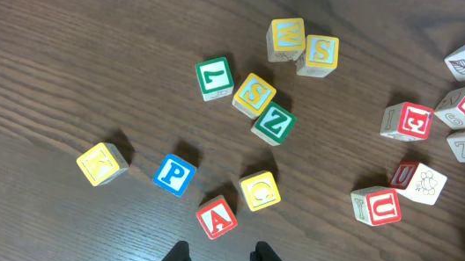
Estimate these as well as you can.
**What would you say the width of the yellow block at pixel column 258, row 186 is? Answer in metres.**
About 0.032 m.

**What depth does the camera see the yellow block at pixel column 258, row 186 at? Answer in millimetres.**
About 264 mm.

